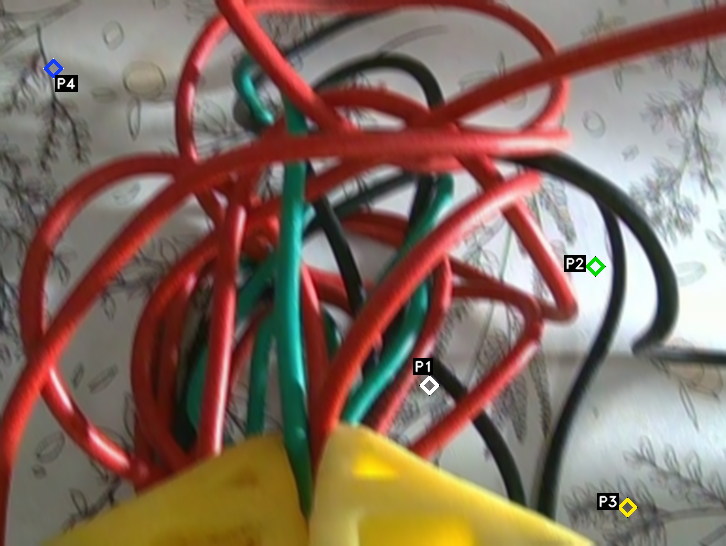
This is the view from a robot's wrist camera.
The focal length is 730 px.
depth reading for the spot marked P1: 14.7 centimeters
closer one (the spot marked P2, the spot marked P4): the spot marked P4
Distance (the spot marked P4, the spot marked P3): 14.6 centimeters
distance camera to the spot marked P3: 15.0 centimeters
